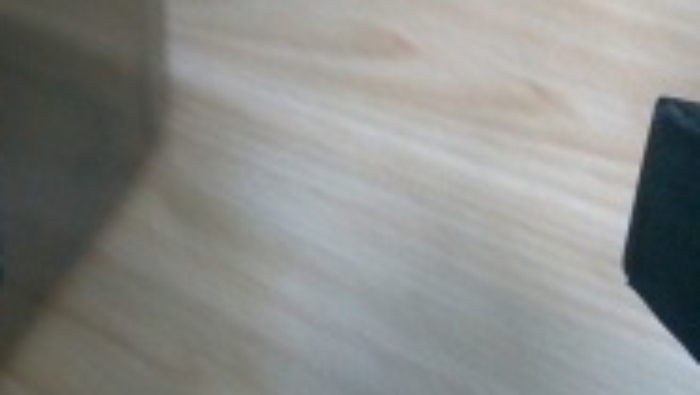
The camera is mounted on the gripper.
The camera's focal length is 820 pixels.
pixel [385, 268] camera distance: 17 centimetres
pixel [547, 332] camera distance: 16 centimetres
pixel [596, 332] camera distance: 16 centimetres
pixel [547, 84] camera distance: 20 centimetres
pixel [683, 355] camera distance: 16 centimetres
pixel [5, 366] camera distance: 15 centimetres
